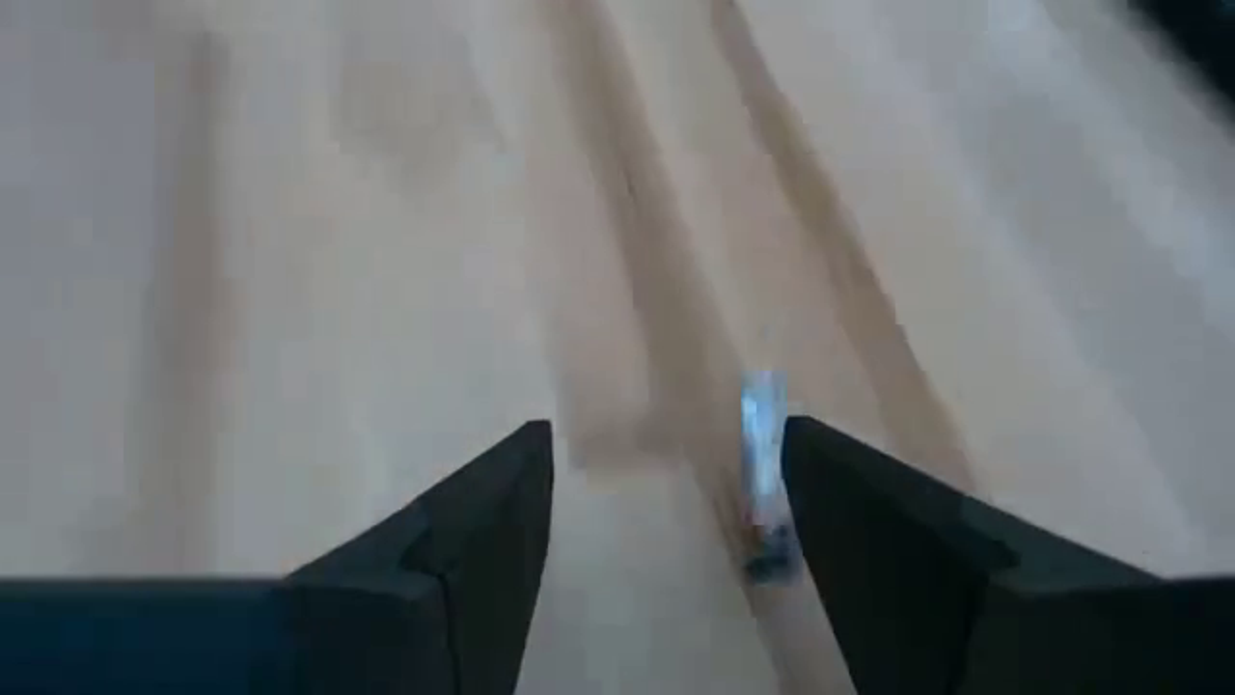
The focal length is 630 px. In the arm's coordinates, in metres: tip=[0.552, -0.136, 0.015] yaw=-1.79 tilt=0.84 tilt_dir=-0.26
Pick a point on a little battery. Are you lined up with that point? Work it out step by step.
Little battery: pixel (765, 473)
Spot straight below the gripper: (665, 485)
Offset right in the picture ≈ 0.021 m
Offset up in the picture ≈ 0.003 m
Picture right, in the arm's axes = (cos(yaw), sin(yaw)) = (cos(-1.79), sin(-1.79)) = (-0.217, -0.976)
Picture up, in the arm's axes = (-sin(yaw), cos(yaw)) = (0.976, -0.217)
Move = offset right · picture right + offset up · picture up = 0.021 · (-0.217, -0.976) + 0.003 · (0.976, -0.217) = (-0.002, -0.021) m
Goal = tip + move = (0.552, -0.136) + (-0.002, -0.021) = (0.550, -0.157) m
Length of the move = √((-0.002)² + (-0.021)²) = 0.021 m
Lined up (within 0.02 m)? 0.021 ≥ 0.02, so no
